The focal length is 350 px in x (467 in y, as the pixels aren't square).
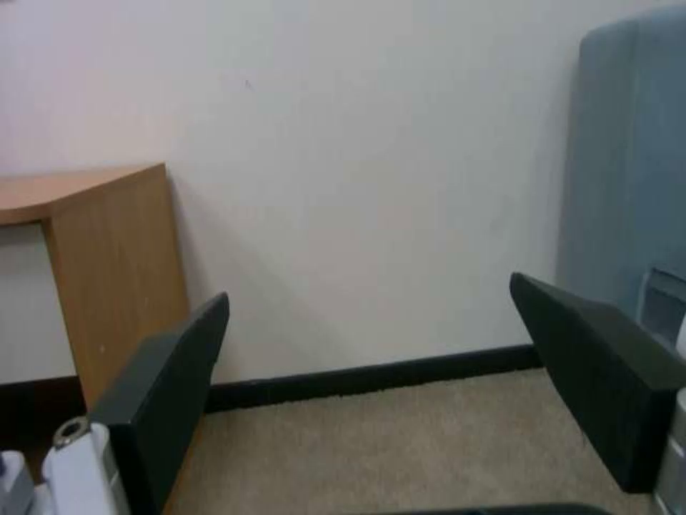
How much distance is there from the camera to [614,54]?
0.587 meters

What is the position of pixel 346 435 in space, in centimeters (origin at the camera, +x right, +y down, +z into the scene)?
(0.6, 28.2, 74.6)

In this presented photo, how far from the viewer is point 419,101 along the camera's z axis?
2.303 ft

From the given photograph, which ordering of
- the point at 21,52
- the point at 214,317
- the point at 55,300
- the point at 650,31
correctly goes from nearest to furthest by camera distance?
the point at 214,317
the point at 55,300
the point at 650,31
the point at 21,52

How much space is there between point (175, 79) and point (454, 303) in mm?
685

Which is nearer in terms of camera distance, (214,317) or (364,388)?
(214,317)

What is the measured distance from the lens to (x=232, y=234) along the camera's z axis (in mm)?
736

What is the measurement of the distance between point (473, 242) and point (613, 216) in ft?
0.831

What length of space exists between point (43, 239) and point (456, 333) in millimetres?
766

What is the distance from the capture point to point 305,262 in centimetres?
76.2

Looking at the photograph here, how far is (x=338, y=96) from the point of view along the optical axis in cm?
68.9

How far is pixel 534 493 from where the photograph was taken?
24.14 inches

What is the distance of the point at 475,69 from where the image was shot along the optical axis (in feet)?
2.282

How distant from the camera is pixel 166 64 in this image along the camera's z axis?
25.71 inches

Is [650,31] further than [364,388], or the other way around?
[364,388]

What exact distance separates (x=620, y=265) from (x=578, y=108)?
251mm

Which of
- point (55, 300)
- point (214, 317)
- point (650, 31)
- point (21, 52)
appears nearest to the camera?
point (214, 317)

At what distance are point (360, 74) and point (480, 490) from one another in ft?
2.051

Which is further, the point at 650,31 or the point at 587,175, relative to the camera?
the point at 587,175

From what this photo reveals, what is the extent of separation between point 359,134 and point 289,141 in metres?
0.142

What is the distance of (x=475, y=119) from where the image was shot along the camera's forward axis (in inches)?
28.27

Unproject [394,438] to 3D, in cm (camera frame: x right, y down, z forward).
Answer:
(10.8, 28.3, 73.2)

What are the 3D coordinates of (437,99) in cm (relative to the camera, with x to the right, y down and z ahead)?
(19.0, -24.1, 70.4)
